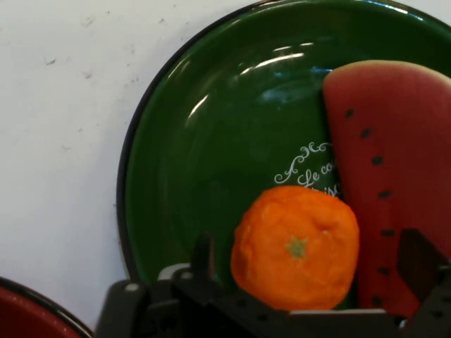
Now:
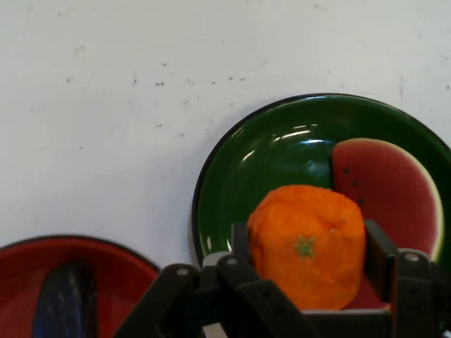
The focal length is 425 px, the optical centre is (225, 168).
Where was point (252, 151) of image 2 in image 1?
[205, 97]
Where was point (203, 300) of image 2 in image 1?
moved
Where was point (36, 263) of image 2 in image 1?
out of view
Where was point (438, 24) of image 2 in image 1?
out of view
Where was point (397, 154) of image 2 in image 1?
[431, 80]
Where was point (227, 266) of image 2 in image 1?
on the gripper
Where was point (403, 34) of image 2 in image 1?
out of view
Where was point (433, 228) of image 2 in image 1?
out of view
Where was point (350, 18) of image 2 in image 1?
out of view
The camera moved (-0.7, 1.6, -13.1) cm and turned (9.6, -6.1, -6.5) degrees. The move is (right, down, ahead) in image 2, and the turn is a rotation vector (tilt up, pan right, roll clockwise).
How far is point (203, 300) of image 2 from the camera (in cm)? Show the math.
Same point in image 1: it moved, so can't triangulate
Depth ~ 12.9 cm
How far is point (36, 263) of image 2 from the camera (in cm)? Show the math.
Same point in image 1: out of view, so can't triangulate
Depth ~ 34.5 cm
